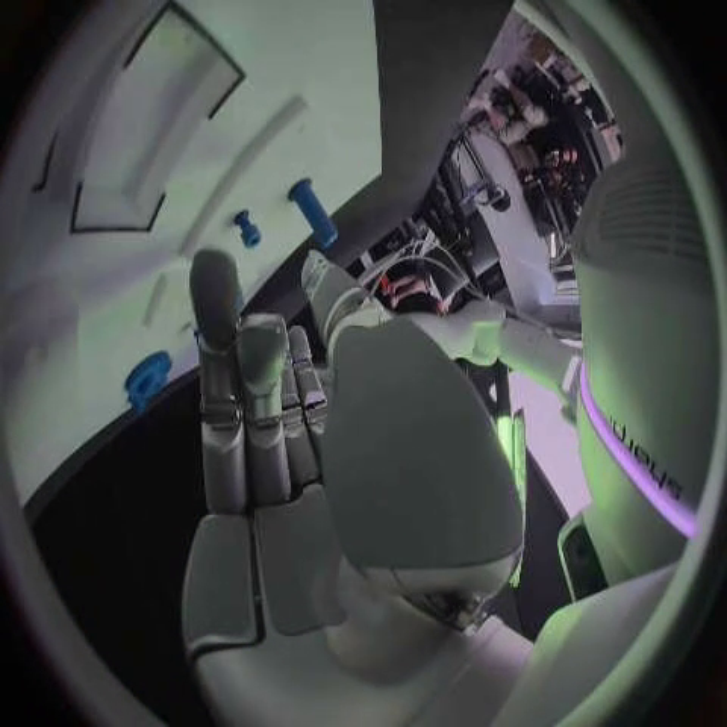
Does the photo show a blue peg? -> Yes
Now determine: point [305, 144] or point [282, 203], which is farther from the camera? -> I think point [282, 203].
